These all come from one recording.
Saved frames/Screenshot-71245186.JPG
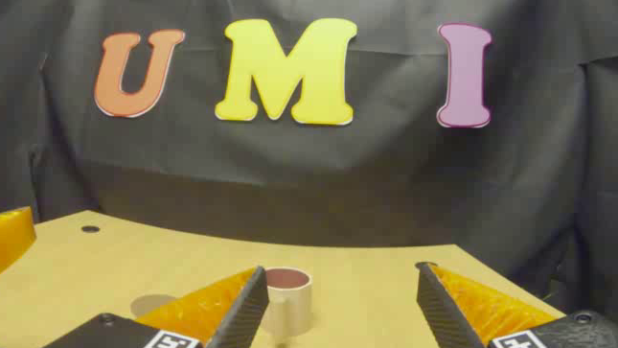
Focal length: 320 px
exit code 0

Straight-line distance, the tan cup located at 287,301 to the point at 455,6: 35 inches.
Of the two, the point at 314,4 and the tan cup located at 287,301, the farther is the point at 314,4.
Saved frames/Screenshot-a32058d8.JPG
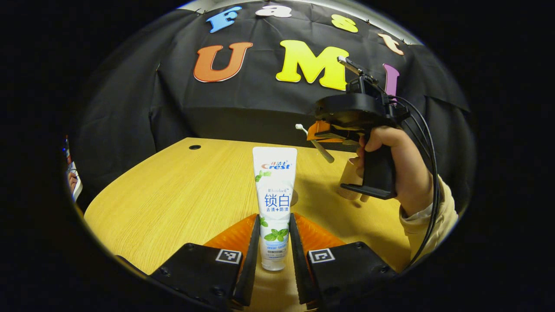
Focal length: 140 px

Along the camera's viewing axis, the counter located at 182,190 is 10 inches out.
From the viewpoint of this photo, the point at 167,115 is 20 inches away.
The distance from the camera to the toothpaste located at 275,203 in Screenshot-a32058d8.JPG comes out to 5 inches.
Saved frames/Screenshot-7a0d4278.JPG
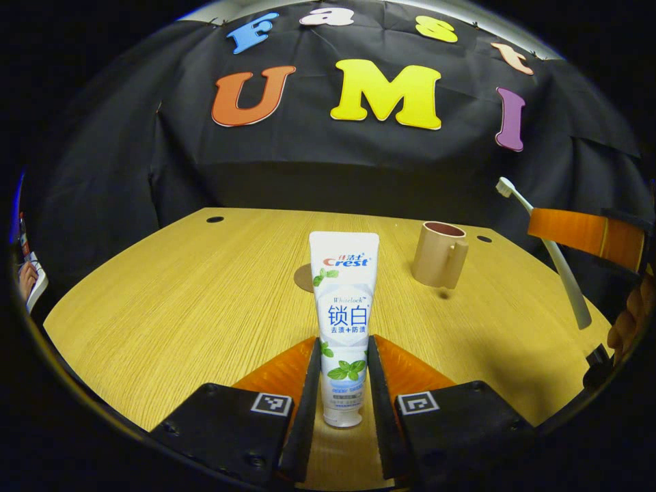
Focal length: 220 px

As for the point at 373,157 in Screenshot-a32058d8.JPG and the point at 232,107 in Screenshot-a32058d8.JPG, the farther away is the point at 232,107 in Screenshot-a32058d8.JPG.
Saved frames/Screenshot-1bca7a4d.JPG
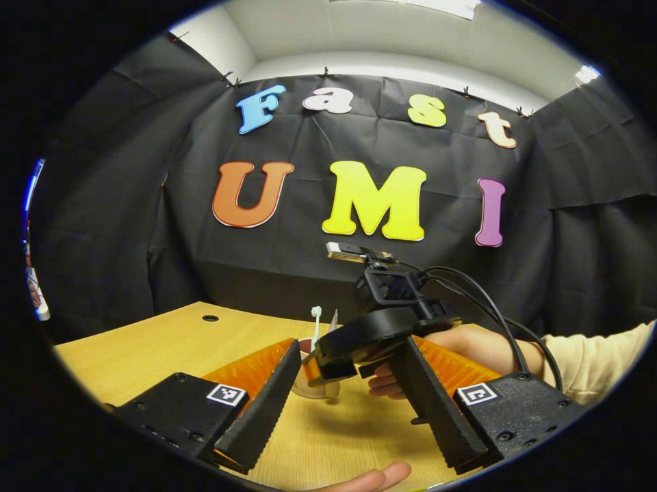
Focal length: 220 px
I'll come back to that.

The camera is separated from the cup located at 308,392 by 11 inches.
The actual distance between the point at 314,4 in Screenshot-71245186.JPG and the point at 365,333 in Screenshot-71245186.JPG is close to 34 inches.
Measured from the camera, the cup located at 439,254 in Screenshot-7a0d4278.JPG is 11 inches away.
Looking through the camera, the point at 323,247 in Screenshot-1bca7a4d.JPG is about 27 inches away.
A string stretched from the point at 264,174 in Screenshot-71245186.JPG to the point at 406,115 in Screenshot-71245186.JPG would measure 15 inches.
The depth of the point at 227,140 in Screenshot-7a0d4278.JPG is 22 inches.
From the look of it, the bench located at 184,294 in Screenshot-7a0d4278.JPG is 10 inches from the camera.
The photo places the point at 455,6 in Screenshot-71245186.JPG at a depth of 26 inches.
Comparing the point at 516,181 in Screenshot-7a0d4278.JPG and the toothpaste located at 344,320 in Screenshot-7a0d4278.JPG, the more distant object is the point at 516,181 in Screenshot-7a0d4278.JPG.
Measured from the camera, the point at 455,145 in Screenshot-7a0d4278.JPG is 21 inches away.
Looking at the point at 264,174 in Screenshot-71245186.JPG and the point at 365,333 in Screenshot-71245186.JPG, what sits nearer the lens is the point at 365,333 in Screenshot-71245186.JPG.
